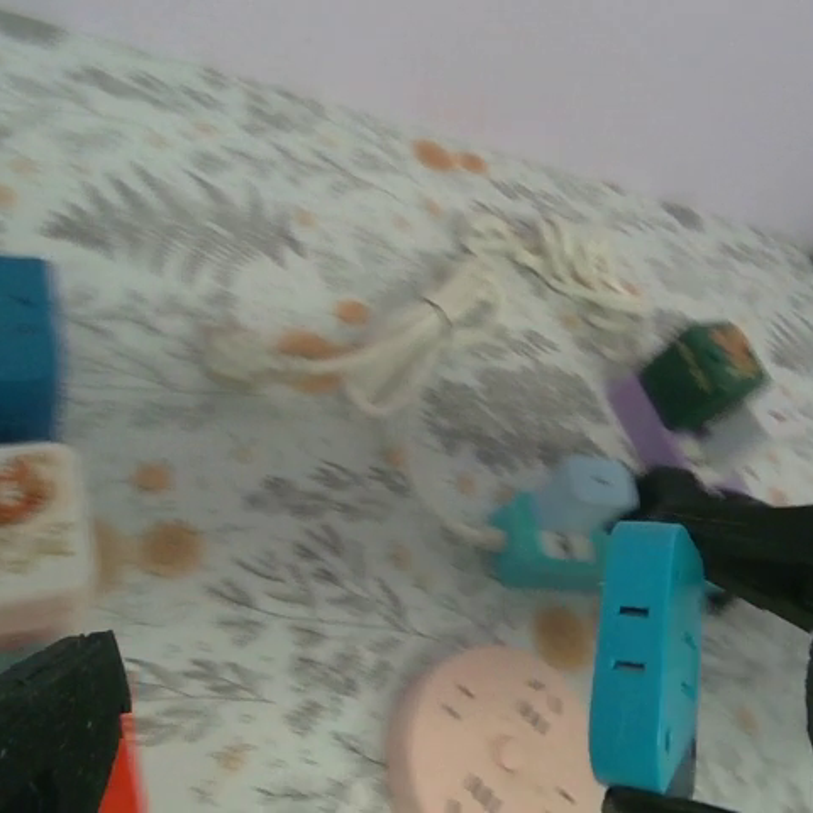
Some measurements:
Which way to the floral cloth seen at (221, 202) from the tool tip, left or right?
left

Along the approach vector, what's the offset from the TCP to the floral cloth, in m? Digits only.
0.418

